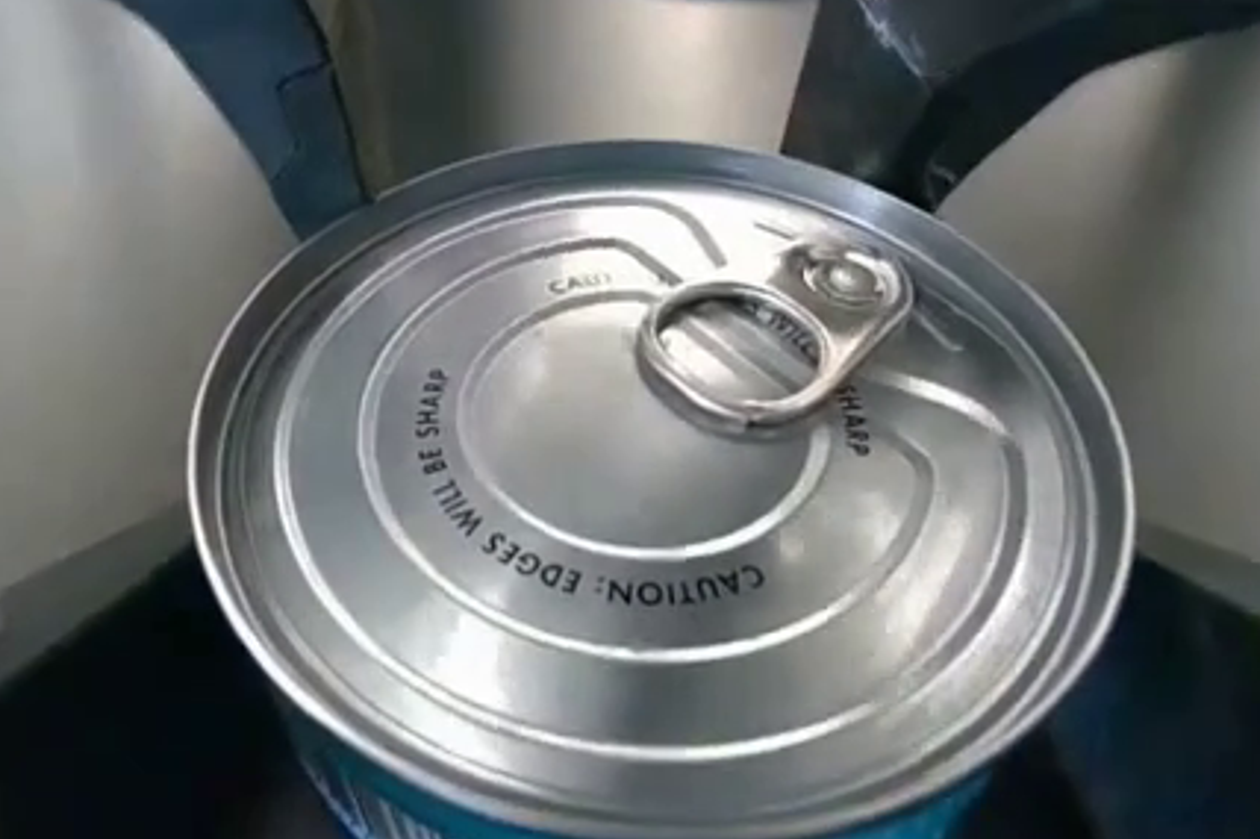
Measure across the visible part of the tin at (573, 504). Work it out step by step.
Physical size ≈ 8.6 cm
Opposite edges: (192, 504), (1131, 504)
Size in the image = 1131 − 192 = 939 px
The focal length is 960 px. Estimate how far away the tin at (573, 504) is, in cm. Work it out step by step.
Distance = focal length × physical size / size in the image = 960 × 8.6 / 939 = 8.8 cm
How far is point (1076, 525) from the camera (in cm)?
8.5
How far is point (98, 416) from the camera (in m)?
0.152
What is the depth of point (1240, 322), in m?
0.174
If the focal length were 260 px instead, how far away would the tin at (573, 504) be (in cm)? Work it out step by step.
Distance = focal length × physical size / size in the image = 260 × 8.6 / 939 = 2.4 cm
